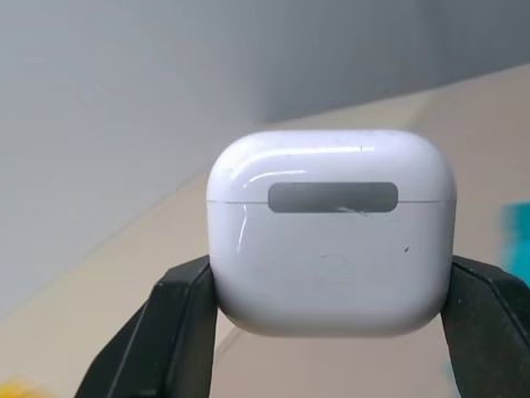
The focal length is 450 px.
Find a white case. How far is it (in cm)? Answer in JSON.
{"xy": [330, 221], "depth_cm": 8.3}
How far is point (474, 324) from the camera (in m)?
0.082
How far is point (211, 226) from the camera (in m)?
0.090
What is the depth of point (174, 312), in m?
0.075
